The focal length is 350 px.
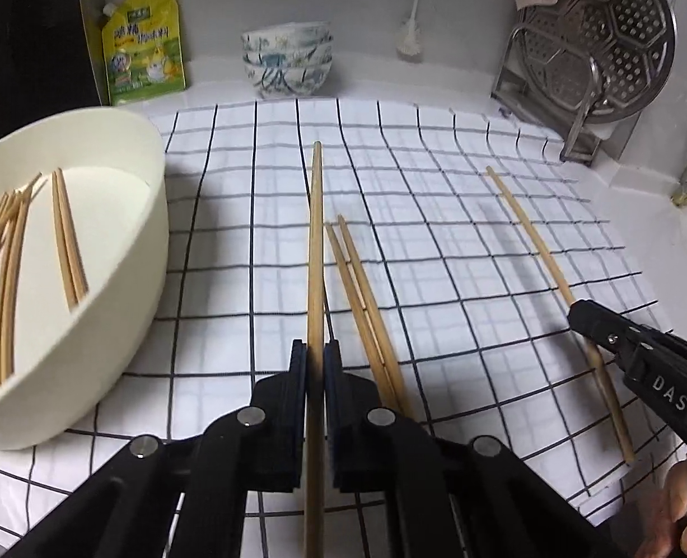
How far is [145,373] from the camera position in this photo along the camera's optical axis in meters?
0.168

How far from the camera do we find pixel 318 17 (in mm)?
402

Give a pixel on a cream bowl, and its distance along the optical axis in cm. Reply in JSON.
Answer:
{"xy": [136, 236], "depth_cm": 12.9}

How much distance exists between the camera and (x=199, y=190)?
270mm

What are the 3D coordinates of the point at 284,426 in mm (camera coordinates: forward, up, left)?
(78, -36, 14)

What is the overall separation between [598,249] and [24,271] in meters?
0.518

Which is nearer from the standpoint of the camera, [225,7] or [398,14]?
[225,7]

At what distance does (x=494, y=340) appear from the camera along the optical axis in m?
0.214

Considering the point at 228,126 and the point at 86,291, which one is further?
the point at 228,126

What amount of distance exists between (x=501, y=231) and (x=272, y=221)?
19.9 cm

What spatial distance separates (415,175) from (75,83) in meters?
0.481

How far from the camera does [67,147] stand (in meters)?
0.224

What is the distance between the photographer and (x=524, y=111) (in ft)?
1.507

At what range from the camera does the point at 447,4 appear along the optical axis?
402 millimetres

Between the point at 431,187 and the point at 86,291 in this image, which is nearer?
the point at 86,291

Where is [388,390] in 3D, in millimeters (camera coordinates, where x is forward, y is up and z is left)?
(181, -61, -26)

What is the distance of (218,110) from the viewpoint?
1.108ft

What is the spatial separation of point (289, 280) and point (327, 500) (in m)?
0.138

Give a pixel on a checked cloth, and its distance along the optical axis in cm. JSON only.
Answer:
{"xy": [428, 202], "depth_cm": 29.6}
